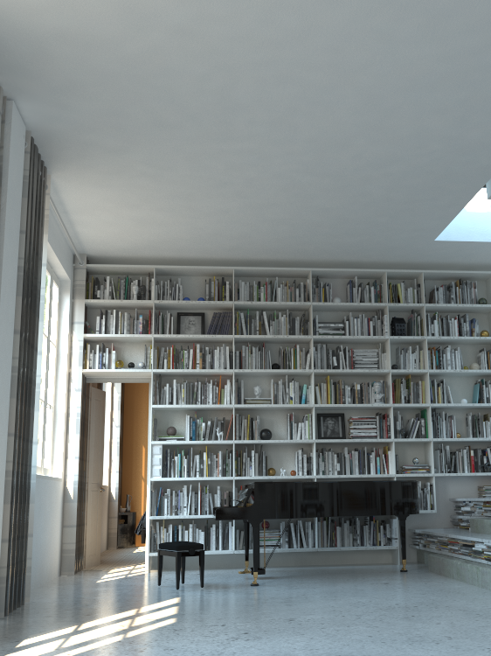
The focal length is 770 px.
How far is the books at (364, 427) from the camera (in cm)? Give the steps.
Endpoints: (349, 427), (376, 426)
Actual size ≈ 29.6 cm
Apparent size = √((376 - 349)² + (427 - 426)²) = 27 px
Depth = focal length · actual size / apparent size = 770 · 29.6 / 27 = 844.1 cm
